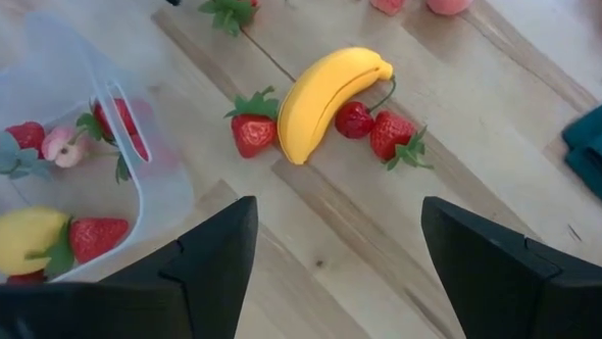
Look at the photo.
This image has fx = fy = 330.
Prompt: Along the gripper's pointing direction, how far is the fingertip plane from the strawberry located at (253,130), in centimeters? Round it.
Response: 12 cm.

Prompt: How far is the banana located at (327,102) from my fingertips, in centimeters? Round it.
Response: 12 cm.

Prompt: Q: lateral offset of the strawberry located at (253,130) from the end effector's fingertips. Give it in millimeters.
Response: Left 54 mm.

